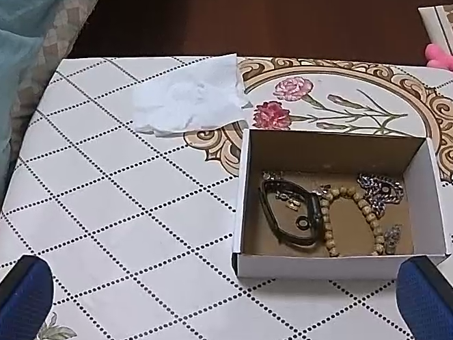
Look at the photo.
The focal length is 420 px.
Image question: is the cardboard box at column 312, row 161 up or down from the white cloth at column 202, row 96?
down

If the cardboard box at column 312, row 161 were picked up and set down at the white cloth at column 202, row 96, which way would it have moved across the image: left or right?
left

